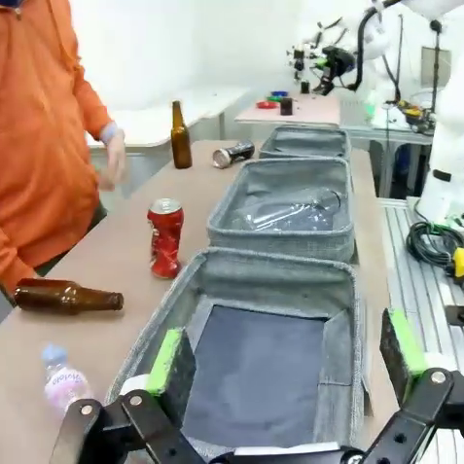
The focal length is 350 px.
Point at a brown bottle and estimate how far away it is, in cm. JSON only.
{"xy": [180, 140], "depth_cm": 93.0}
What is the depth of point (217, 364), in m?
0.406
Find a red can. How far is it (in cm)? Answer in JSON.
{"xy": [165, 215], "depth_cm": 49.6}
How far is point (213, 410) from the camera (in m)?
0.349
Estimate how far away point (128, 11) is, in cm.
190.3
